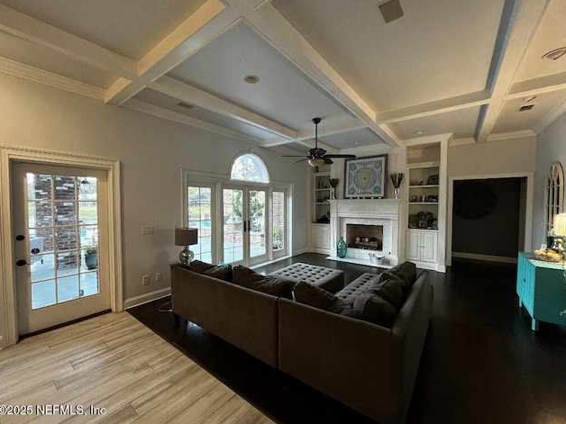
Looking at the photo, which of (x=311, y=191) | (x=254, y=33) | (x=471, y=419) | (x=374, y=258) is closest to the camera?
(x=471, y=419)

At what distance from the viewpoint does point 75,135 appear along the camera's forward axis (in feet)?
9.84

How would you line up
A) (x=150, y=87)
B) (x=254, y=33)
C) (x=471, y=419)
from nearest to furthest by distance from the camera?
1. (x=471, y=419)
2. (x=254, y=33)
3. (x=150, y=87)

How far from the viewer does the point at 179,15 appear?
6.47 feet

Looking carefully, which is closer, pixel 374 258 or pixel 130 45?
pixel 130 45

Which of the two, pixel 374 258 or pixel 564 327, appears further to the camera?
pixel 374 258

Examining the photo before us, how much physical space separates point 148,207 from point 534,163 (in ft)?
23.8

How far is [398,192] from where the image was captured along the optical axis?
19.3 feet

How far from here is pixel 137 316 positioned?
323 centimetres

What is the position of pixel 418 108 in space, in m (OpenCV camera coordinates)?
(2.02, -1.54, 3.68)

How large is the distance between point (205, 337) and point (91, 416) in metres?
1.11

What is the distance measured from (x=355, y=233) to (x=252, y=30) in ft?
19.1

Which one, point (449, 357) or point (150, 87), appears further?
point (150, 87)

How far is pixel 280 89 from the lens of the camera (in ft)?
10.4

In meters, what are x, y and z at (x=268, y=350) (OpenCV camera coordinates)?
(-0.13, 1.18, 2.08)

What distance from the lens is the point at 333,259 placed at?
257 inches

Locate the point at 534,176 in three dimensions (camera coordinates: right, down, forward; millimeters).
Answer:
(5015, -697, 4906)

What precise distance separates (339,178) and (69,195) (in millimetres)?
5633

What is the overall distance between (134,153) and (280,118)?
234 centimetres

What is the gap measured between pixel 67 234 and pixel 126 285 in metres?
0.99

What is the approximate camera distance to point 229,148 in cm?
491

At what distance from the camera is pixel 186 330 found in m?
2.87

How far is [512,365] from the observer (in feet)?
7.33
